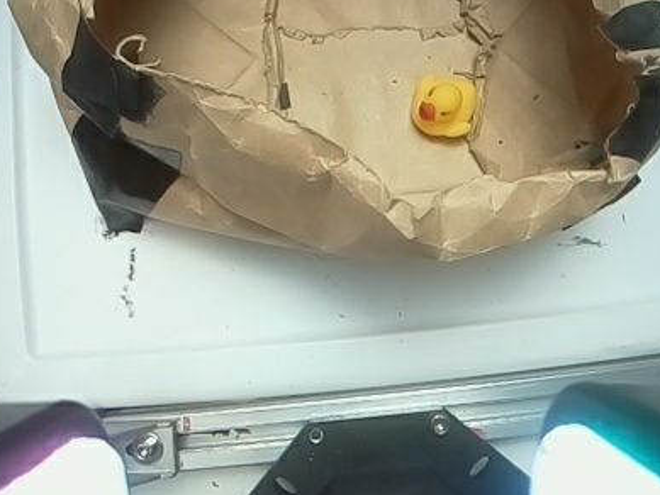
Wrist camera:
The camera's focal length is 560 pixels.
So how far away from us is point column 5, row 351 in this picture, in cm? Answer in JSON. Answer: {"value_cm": 29.0}
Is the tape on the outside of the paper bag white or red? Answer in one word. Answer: Black
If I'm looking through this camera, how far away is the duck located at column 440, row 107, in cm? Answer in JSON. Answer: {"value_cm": 27.9}
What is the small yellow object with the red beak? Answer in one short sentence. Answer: It is a toy duck.
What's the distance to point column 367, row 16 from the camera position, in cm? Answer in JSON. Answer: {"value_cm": 30.6}
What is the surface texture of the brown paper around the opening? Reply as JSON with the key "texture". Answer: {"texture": "wrinkled"}
